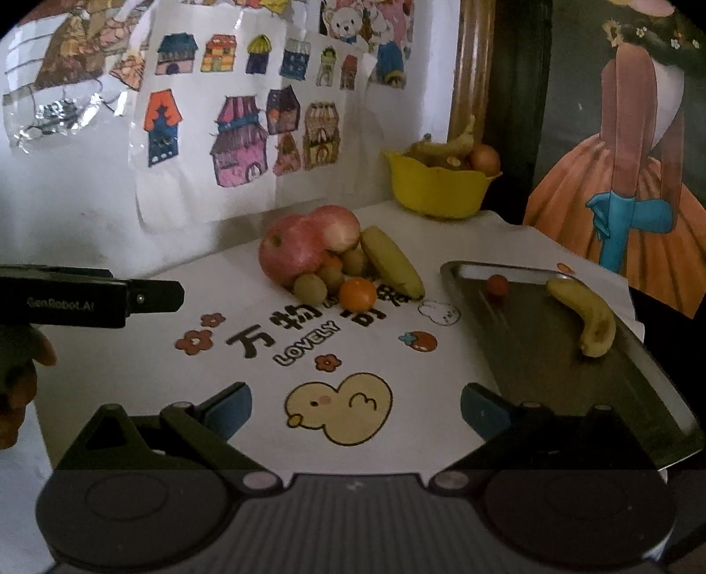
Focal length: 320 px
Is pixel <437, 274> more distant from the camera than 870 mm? No.
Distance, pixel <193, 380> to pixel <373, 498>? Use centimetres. approx 19.5 cm
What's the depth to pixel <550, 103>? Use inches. Pixel <550, 103> sits about 23.7 in away.
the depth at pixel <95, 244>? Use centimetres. 25.1 cm, roughly.
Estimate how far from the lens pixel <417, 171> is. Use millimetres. Around 497 mm.
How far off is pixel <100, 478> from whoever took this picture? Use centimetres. 4.3 cm, roughly.
